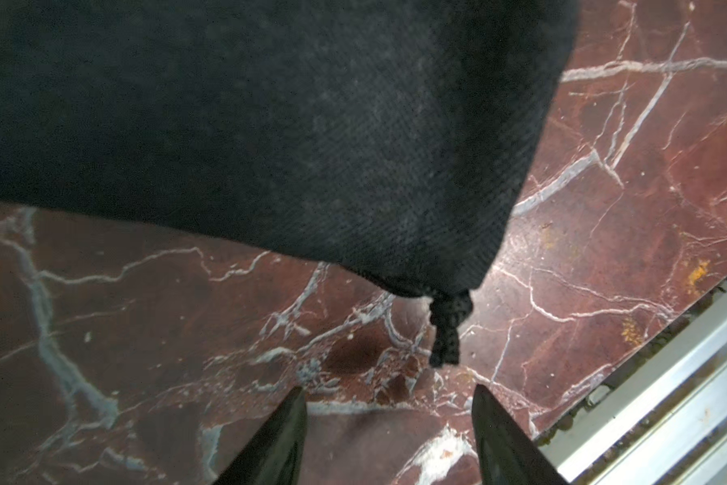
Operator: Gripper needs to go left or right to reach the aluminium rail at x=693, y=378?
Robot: Right.
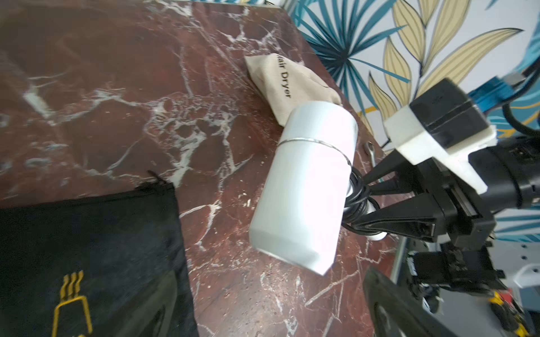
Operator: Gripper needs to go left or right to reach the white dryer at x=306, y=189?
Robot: Right.
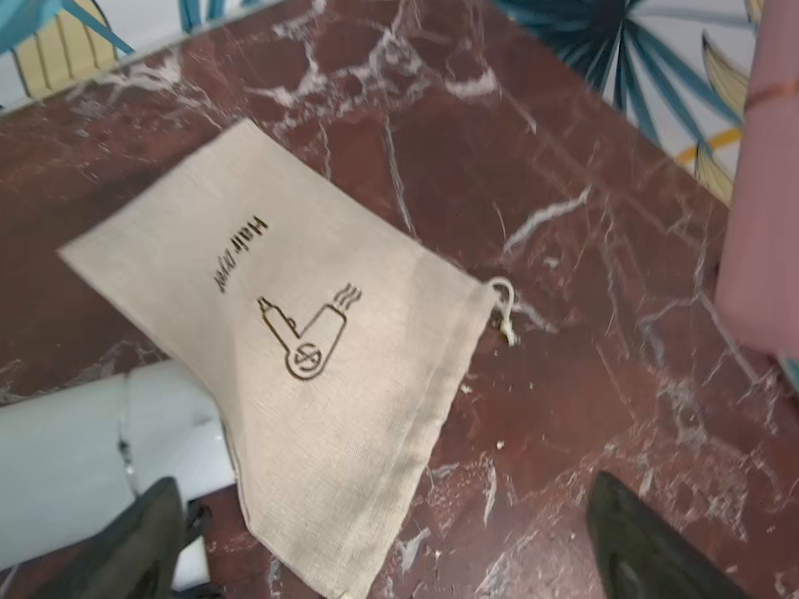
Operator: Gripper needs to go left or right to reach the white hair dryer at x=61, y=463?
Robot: Left.
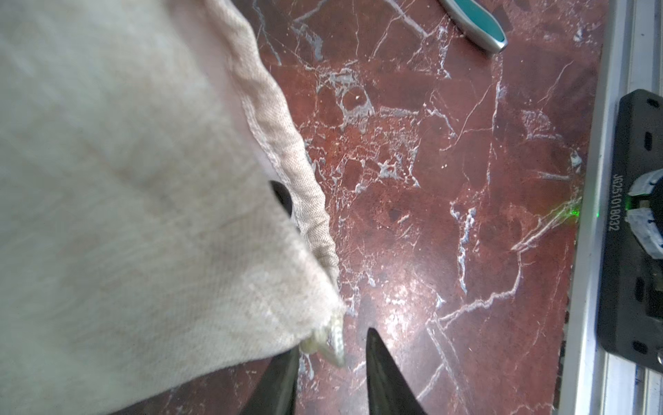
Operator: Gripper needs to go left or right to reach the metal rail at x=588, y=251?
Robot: Right.
